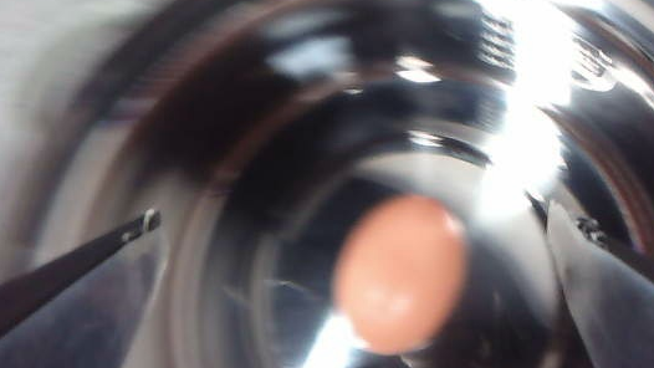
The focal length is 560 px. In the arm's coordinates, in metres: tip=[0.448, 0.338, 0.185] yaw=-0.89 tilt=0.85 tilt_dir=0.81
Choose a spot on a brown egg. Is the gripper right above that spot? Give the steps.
Brown egg: at (400, 264)
Spot straight below the gripper: (389, 284)
Offset right in the image ≈ 0.005 m
Offset up in the image ≈ 0.006 m
Image right, in the arm's axes = (cos(yaw), sin(yaw)) = (cos(-0.89), sin(-0.89)) = (0.629, -0.777)
Image up, in the arm's axes = (-sin(yaw), cos(yaw)) = (0.777, 0.629)
Move = offset right × image right + offset up × image up = 0.005 × (0.629, -0.777) + 0.006 × (0.777, 0.629) = (0.008, 0.000) m
New position = tip + move = (0.448, 0.338) + (0.008, 0.000) = (0.456, 0.338) m
Length of the move = √(0.008² + 0.000²) = 0.008 m
Lined up (within 0.02 m)? 0.008 < 0.02, so yes
